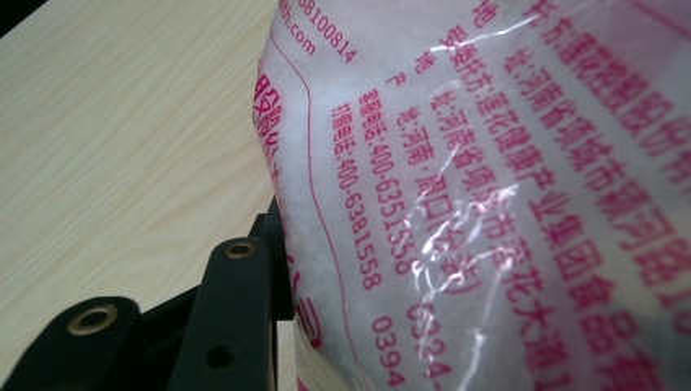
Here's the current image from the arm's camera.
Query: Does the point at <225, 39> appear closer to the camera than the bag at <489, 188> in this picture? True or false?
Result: False
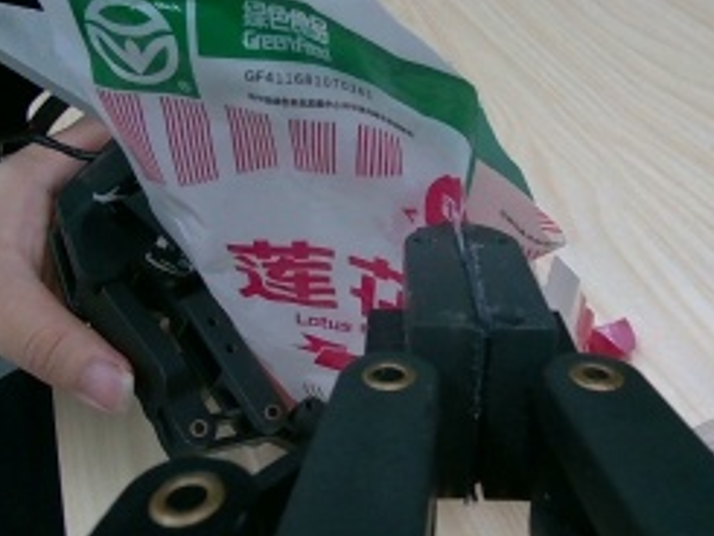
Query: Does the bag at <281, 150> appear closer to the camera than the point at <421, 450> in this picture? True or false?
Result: False
